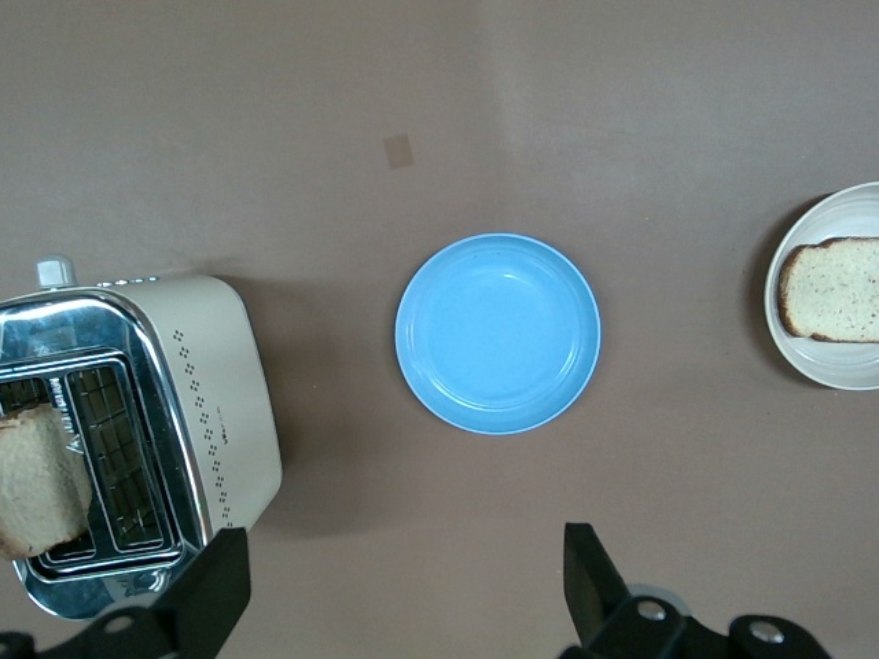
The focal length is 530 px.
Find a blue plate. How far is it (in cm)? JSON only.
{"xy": [499, 323], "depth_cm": 53.0}
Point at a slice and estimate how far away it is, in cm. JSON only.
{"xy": [828, 284], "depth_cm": 50.6}
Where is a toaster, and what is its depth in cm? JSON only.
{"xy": [147, 364], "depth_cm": 36.6}
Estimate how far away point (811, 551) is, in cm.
57.2
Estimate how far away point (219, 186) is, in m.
0.520
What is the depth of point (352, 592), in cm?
59.4
